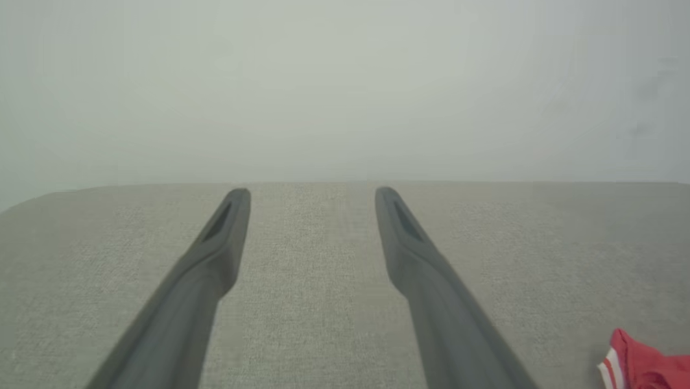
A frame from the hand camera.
measured depth of the garment at (668, 374) (cm)	21.5
estimated depth of the point at (516, 107) (cm)	62.3
camera-to-point at (557, 101) distance (cm)	62.4
